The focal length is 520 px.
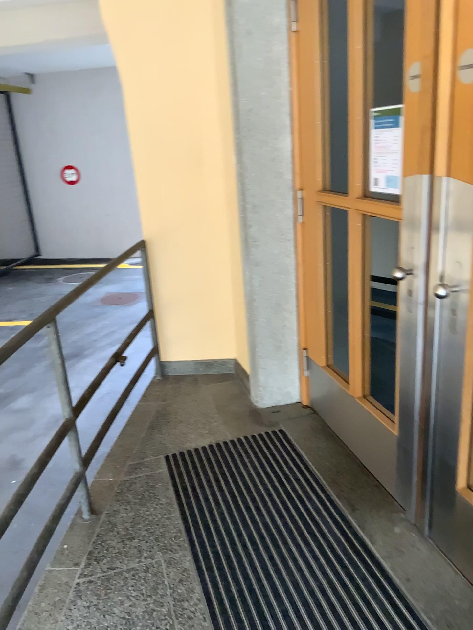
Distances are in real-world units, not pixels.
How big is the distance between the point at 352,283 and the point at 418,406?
1.89 ft

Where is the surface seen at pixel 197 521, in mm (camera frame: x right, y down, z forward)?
(-158, 879, 2154)

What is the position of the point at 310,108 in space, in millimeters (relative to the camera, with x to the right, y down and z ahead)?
(341, -910, 2383)

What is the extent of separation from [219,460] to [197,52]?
87.1 inches

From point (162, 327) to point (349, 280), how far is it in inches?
63.9

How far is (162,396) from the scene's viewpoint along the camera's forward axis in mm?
3291

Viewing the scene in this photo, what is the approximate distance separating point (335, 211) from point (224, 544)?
1538 mm

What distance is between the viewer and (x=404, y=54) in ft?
5.57

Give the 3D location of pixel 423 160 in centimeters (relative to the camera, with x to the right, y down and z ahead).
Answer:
(59, -47, 165)

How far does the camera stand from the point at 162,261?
331 centimetres

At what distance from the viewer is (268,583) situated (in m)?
1.84

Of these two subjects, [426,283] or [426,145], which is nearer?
[426,145]

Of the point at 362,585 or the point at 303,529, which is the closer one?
the point at 362,585

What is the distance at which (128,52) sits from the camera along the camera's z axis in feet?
9.71

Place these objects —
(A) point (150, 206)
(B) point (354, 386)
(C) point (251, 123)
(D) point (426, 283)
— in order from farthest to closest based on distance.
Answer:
1. (A) point (150, 206)
2. (C) point (251, 123)
3. (B) point (354, 386)
4. (D) point (426, 283)

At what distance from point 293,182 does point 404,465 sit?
4.65 ft

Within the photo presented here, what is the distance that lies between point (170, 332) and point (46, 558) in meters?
1.83

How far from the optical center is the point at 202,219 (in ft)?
10.6

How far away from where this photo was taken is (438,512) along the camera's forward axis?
6.20 ft

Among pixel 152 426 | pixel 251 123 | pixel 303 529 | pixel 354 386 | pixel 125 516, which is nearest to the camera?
pixel 303 529

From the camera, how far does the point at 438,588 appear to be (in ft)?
5.79

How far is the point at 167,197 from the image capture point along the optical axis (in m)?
3.19

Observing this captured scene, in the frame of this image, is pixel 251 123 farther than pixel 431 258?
Yes
